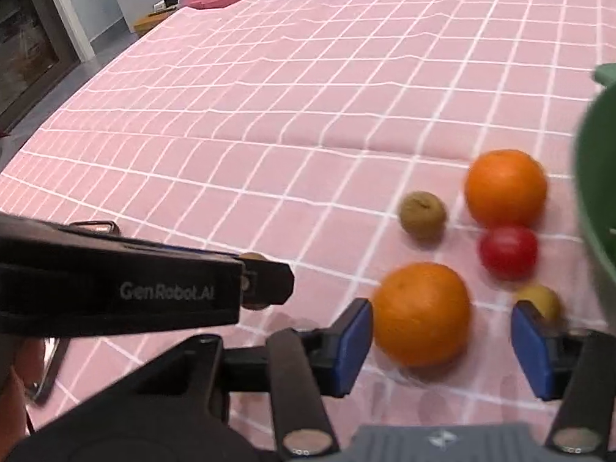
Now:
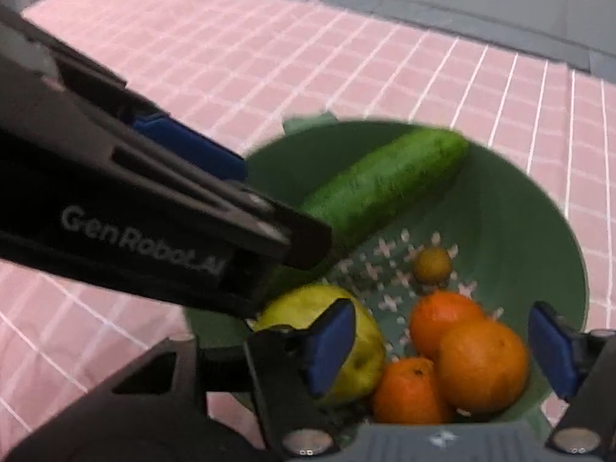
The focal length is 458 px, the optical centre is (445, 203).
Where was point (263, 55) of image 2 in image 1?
[443, 36]
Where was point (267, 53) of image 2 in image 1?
[446, 33]
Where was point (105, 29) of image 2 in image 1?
[228, 48]
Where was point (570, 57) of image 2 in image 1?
out of view
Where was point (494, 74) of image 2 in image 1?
out of view
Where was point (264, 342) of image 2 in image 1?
on the gripper
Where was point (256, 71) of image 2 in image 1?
[445, 51]
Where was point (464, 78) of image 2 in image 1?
out of view
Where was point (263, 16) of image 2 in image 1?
[416, 2]
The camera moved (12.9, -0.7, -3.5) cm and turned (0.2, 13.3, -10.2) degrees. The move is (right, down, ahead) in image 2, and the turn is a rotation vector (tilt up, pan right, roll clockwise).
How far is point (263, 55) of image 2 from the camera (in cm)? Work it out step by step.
In image 1: (443, 36)
Lens distortion: too large to triangulate
Estimated depth ≈ 45.6 cm
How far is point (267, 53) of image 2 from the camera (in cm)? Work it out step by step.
In image 1: (446, 33)
Lens distortion: too large to triangulate
Estimated depth ≈ 46.0 cm
